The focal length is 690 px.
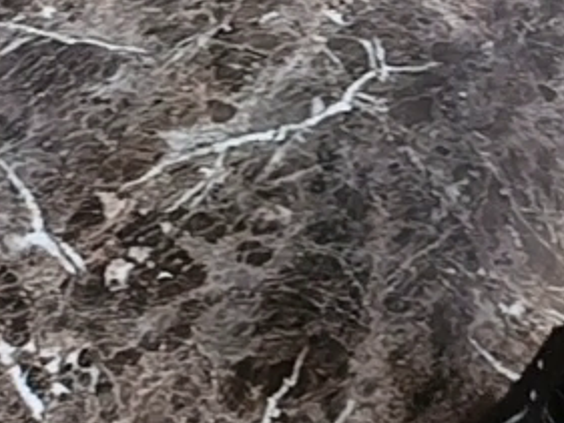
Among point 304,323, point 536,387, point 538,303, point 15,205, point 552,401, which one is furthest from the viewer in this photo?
point 538,303

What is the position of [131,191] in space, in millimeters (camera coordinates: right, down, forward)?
(-76, -9, 344)

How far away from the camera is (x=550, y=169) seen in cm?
44.2

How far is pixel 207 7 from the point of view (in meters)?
0.41

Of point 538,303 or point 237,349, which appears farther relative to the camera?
point 538,303

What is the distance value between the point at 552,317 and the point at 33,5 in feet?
1.18

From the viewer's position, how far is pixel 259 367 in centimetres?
32.7

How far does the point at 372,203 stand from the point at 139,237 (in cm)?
13.2

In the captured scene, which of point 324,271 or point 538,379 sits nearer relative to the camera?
point 538,379

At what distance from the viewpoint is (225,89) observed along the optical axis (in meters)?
0.39

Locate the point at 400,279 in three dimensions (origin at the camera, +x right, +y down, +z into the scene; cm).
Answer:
(6.4, 3.8, 37.2)

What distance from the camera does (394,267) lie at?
1.223 ft

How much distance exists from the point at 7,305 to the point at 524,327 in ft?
0.92

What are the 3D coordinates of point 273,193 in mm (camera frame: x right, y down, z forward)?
(-4, -10, 369)

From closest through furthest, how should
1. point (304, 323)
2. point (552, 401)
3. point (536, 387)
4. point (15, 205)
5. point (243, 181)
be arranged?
point (552, 401), point (536, 387), point (15, 205), point (304, 323), point (243, 181)

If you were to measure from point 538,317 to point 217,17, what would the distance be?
266mm

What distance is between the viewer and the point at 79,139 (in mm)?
346

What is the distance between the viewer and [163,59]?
38.1cm

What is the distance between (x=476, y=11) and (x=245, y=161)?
0.23 meters

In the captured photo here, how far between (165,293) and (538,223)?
238 mm

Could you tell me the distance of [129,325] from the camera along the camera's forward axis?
316 millimetres

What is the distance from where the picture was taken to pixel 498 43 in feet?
1.57

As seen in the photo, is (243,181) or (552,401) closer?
(552,401)
